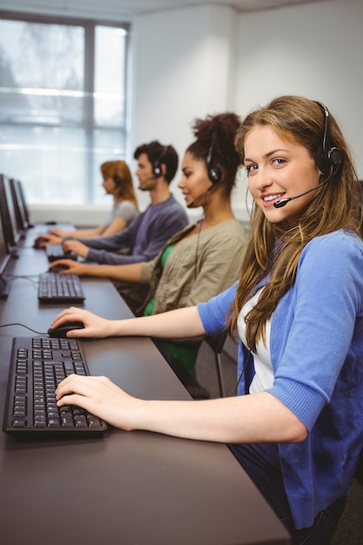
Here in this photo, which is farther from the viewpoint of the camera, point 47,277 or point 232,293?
point 47,277

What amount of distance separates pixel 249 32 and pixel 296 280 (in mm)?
3901

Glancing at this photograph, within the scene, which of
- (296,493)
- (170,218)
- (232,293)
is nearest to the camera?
(296,493)

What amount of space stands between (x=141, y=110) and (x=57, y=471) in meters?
4.34

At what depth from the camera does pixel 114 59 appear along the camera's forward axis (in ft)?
16.2

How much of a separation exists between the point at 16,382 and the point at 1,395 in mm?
45

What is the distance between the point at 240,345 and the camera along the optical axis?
1161 mm

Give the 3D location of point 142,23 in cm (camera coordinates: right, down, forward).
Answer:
(-33, -209, 454)

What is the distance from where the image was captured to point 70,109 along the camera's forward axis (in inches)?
193

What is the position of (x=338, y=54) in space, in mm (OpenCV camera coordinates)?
(1049, -1460, 3629)

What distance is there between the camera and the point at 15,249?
2.75m

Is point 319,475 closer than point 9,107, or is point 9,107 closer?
point 319,475

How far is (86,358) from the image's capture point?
1.14 m

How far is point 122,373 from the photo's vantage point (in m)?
1.06

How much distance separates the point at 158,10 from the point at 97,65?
775 millimetres

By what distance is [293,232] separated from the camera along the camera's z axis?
1.01m

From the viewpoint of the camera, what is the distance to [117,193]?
3840 mm

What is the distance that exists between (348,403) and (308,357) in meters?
0.21

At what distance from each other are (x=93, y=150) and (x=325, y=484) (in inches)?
176

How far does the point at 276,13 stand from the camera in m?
4.07

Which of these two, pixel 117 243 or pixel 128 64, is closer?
pixel 117 243

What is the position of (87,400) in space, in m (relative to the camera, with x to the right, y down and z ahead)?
(-0.14, 0.19, 0.82)

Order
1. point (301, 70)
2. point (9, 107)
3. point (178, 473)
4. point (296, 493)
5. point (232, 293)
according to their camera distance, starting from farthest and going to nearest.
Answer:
point (9, 107) → point (301, 70) → point (232, 293) → point (296, 493) → point (178, 473)
